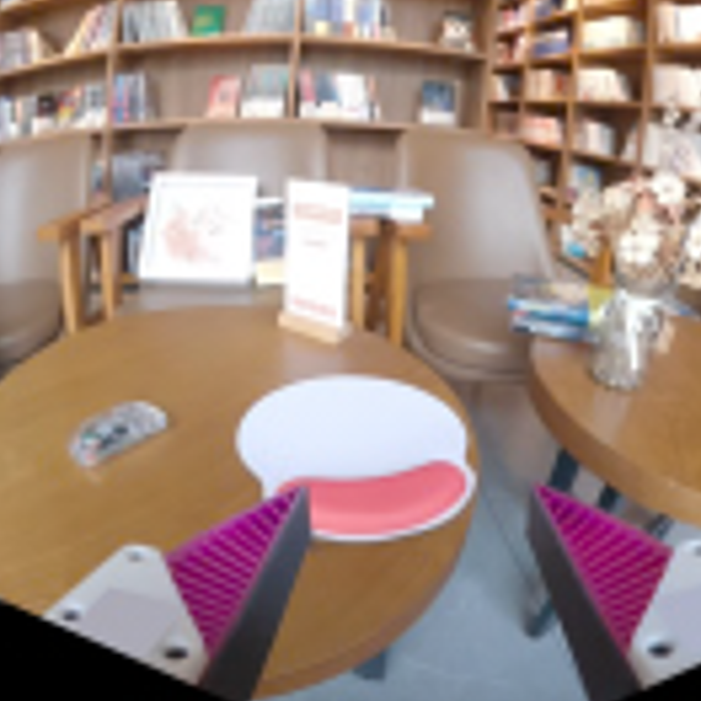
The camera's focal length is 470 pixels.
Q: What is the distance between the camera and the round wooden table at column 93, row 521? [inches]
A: It's roughly 13.4 in from the lens.
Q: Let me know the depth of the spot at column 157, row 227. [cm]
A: Somewhere near 112.5 cm.
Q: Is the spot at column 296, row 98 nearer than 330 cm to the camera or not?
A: yep
